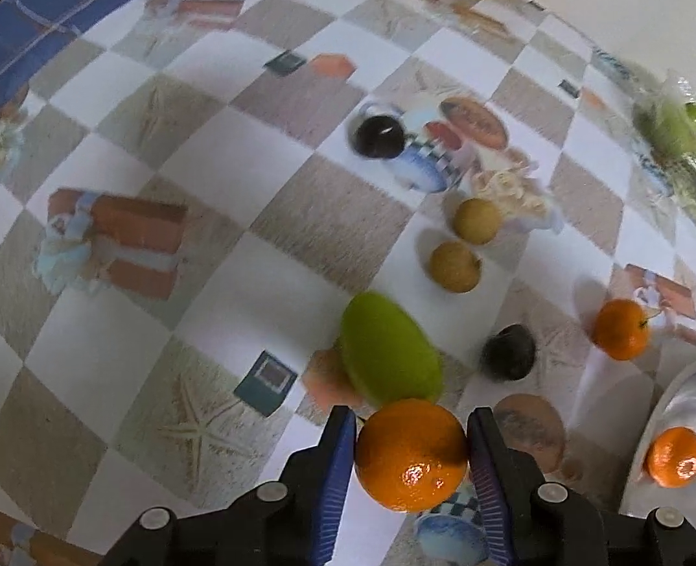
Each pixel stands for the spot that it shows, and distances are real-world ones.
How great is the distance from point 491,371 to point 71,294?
0.721 feet

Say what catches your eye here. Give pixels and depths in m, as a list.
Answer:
- checkered tablecloth (173, 153): 0.202 m
- checkered table (93, 323): 0.165 m
- orange (411, 454): 0.105 m

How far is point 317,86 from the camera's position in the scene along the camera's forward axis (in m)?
0.23

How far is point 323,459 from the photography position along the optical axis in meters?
0.09

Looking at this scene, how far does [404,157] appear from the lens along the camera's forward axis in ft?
0.74

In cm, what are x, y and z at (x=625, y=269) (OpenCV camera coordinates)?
(19.3, -1.3, 23.0)

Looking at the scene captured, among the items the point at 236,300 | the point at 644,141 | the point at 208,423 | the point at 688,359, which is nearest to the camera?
the point at 208,423

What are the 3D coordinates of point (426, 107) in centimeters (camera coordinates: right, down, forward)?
(4.8, -11.7, 24.3)

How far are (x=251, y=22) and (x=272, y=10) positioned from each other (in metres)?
0.02

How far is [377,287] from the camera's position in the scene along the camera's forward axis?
0.20m

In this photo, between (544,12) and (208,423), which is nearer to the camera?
(208,423)

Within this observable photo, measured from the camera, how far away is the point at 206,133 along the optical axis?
0.21m

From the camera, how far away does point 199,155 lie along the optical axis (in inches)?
8.05

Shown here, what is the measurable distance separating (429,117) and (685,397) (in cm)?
26.3

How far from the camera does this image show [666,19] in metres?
0.27

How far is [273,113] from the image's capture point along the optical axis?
0.22 m

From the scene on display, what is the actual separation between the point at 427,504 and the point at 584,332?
160 millimetres

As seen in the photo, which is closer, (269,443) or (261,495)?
(261,495)
